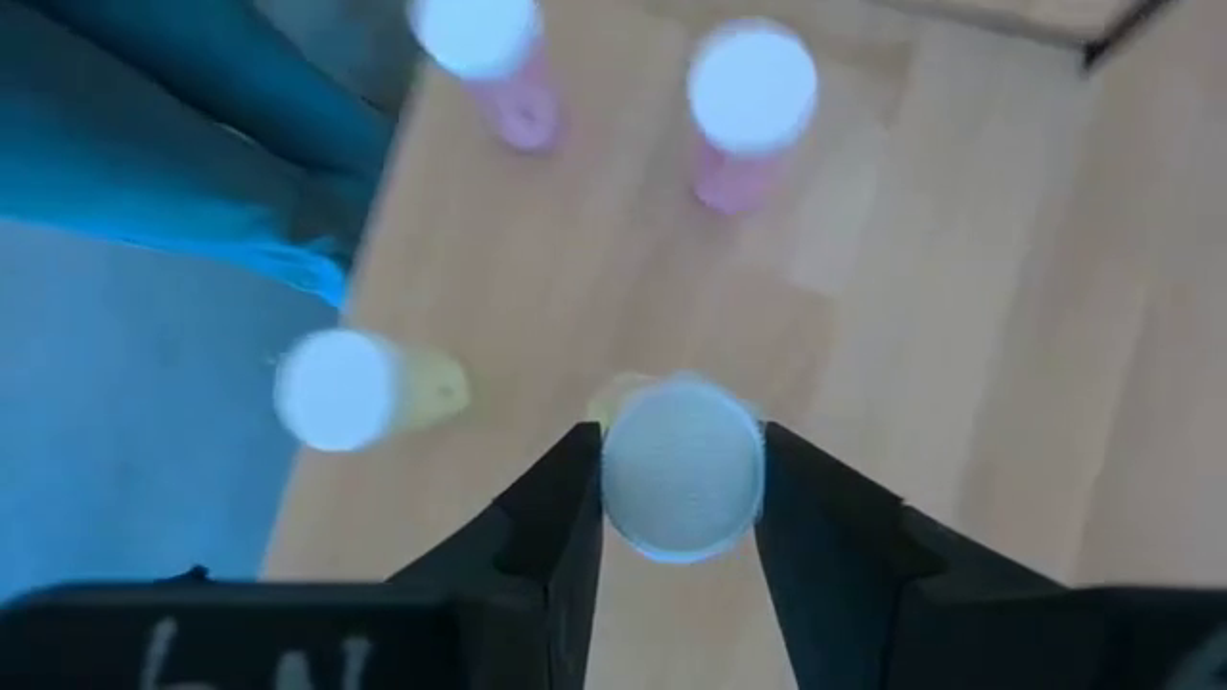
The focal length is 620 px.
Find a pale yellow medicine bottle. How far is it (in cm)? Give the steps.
Pixel: (679, 466)
Edges: (674, 374), (680, 562)
Apparent span = √((680 − 674)² + (562 − 374)²) = 188 px
Actual span ≈ 2.7 cm
Distance = focal length × actual span ÷ apparent span = 620 × 2.7 ÷ 188 = 8.9 cm
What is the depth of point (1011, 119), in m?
0.18
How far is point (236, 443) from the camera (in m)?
1.19
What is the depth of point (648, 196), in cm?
19.2
